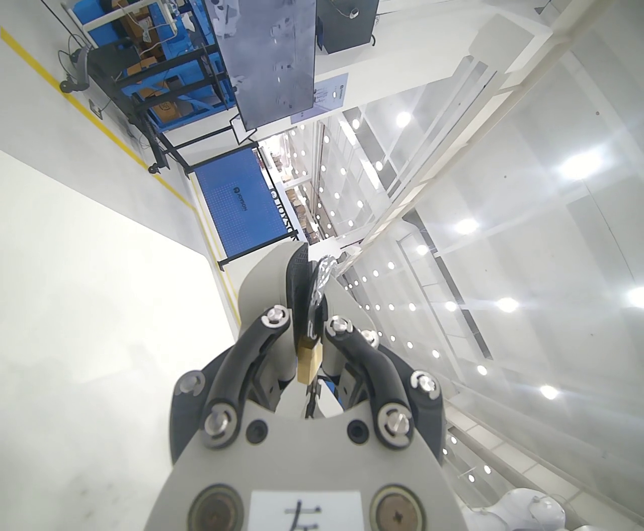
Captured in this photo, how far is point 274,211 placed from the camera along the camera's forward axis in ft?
10.925

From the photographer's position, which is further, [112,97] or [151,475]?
[112,97]

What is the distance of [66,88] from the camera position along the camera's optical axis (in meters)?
1.301

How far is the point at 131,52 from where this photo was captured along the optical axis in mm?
1451

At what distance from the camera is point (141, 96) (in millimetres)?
2171

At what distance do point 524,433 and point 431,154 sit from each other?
812.3 cm

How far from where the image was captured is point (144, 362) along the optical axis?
12.02 inches

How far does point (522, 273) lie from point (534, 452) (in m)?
5.048

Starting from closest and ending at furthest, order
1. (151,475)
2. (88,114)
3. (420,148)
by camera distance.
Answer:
(151,475) → (88,114) → (420,148)

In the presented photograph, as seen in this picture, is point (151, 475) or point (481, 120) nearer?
point (151, 475)

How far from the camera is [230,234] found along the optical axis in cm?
327.6

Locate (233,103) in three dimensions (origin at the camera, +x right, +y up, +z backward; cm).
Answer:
(-88.6, 180.1, -260.4)

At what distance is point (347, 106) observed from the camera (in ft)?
11.475

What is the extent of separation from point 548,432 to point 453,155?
302.23 inches

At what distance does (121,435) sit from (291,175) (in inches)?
407.06

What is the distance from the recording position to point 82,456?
18.3 centimetres

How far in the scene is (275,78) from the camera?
6.942 ft

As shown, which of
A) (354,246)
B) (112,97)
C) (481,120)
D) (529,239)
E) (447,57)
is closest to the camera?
(112,97)

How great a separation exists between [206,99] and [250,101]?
653mm

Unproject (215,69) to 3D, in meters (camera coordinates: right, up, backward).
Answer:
(-0.884, 1.768, -2.077)

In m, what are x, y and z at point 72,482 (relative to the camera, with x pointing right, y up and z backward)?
(-0.191, -0.172, -0.165)

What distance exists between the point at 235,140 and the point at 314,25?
5.951 feet

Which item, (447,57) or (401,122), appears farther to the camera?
(401,122)
